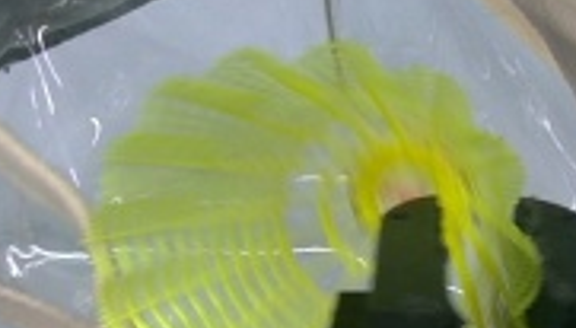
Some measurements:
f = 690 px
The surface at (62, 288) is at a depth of 331mm.
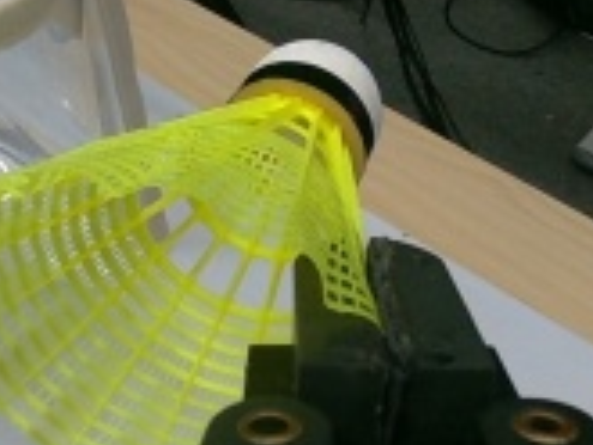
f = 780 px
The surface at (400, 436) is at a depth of 80mm.
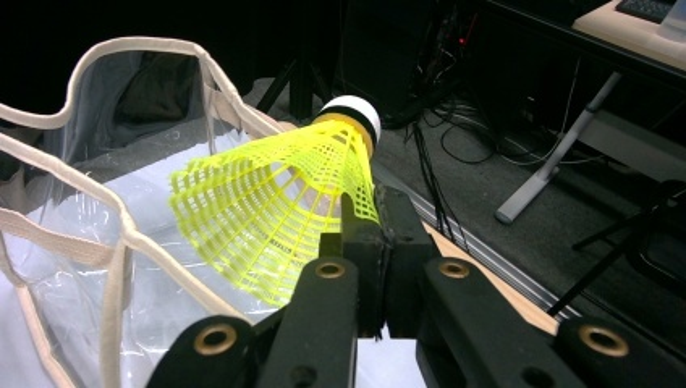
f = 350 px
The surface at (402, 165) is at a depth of 1543mm.
